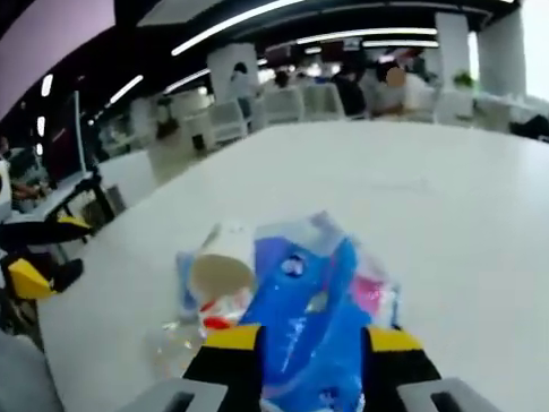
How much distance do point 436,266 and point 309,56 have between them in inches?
209.12

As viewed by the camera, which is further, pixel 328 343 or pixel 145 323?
pixel 145 323

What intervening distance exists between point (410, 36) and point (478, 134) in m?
5.29

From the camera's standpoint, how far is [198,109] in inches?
213.03

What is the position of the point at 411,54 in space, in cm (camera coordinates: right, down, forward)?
(287.9, -349.1, 393.5)

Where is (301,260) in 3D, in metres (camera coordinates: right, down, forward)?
(0.022, 0.045, 0.193)

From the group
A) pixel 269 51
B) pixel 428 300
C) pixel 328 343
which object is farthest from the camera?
pixel 269 51

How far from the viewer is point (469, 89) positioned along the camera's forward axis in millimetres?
2133

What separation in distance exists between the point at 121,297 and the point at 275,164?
1.518ft

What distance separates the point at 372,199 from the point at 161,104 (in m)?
6.26

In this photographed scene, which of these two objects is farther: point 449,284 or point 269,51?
point 269,51

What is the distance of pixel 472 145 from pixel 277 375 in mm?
735

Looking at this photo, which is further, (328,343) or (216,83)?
(216,83)

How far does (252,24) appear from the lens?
13.999 ft

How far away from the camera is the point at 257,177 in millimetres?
555

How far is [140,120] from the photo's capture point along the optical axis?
16.559ft

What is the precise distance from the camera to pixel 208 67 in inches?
202.56

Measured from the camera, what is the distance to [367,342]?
0.271ft

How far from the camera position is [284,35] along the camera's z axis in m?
4.68

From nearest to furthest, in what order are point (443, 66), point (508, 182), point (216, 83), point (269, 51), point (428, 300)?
point (428, 300) < point (508, 182) < point (269, 51) < point (443, 66) < point (216, 83)

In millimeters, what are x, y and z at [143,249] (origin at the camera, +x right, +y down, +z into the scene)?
(-246, 75, 392)

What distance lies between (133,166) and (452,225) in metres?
2.13

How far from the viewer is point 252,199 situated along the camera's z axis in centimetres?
45.4
